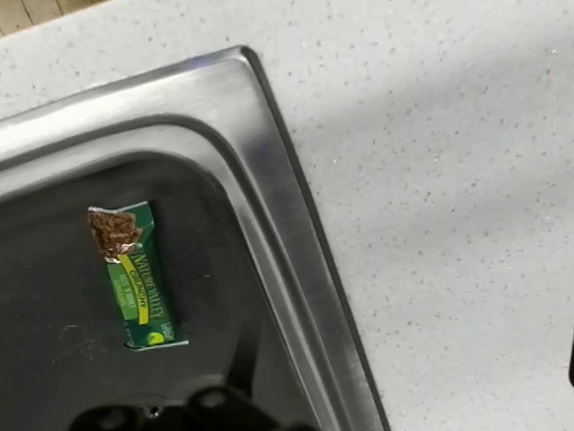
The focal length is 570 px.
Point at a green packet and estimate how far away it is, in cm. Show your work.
Pixel: (121, 227)
Endpoints: (118, 209), (156, 347)
Apparent size = √((156 − 118)² + (347 − 209)²) = 143 px
Actual size ≈ 13.0 cm
Depth = focal length × actual size / apparent size = 570 × 13.0 / 143 = 51.8 cm
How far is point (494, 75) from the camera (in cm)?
35.2
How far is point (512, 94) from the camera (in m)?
0.358
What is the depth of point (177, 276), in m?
0.508
